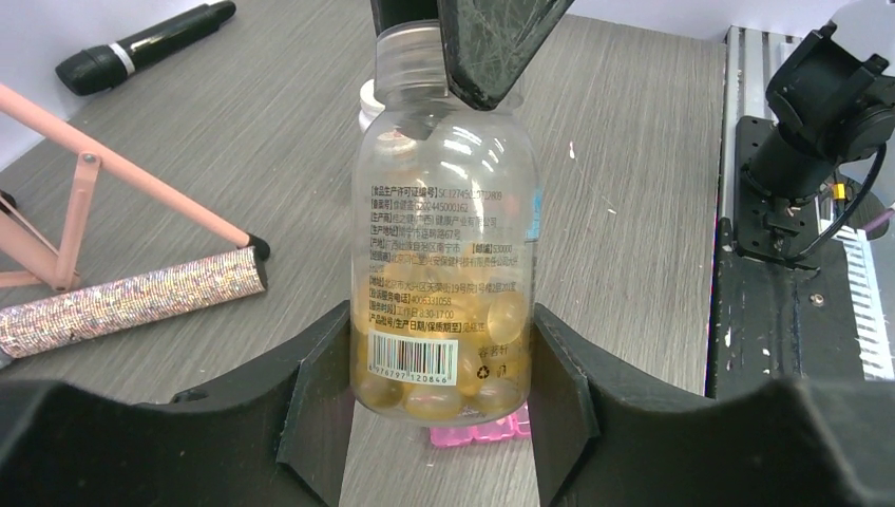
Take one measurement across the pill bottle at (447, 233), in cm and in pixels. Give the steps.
Actual span ≈ 4.7 cm
Opposite edges: (351, 231), (538, 235)
Apparent span = √((538 - 351)² + (235 - 231)²) = 187 px
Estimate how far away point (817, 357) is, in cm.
35.6
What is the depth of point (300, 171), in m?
0.47
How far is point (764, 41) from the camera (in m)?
0.61
